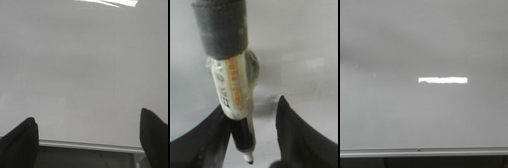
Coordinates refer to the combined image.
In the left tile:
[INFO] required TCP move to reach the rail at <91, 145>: Right 7 millimetres, down 235 millimetres, forward 257 millimetres.
